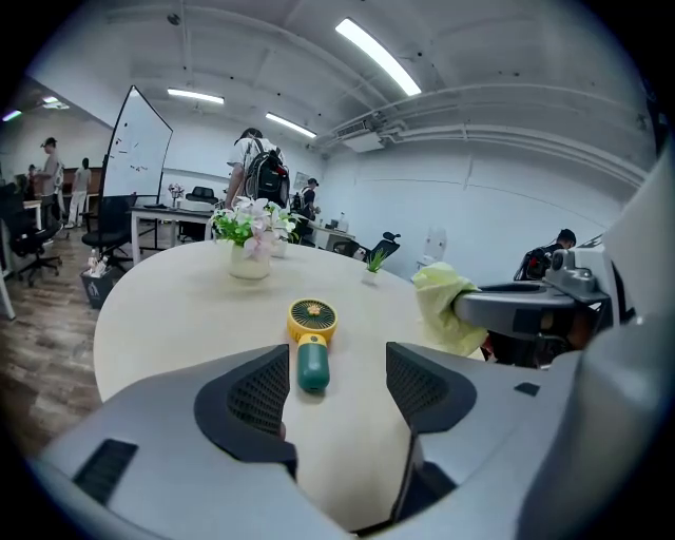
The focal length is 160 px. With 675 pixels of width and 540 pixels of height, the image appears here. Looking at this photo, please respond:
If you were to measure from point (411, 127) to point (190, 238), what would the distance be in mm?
4092

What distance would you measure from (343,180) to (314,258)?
13.920ft

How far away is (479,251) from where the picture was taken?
1.894 m

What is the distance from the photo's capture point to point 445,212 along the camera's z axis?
228.0cm

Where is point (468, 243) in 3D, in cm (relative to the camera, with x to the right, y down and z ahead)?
(199.8, -39.1, 201.1)

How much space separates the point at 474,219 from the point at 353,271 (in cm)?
249.3

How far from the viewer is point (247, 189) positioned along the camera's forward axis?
102.9 cm

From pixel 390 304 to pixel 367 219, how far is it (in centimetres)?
331.9

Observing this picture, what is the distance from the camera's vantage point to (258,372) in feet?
0.204

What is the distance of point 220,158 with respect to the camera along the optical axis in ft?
10.167

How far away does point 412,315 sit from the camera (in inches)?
16.25

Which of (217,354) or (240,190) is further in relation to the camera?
(240,190)

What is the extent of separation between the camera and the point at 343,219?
160.47 inches

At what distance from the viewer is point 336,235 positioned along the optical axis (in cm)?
385.2

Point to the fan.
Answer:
(309, 339)

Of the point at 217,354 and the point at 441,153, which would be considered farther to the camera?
the point at 441,153

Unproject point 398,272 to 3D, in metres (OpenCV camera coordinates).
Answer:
(1.150, 0.072, 2.906)

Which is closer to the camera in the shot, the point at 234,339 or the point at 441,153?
the point at 234,339
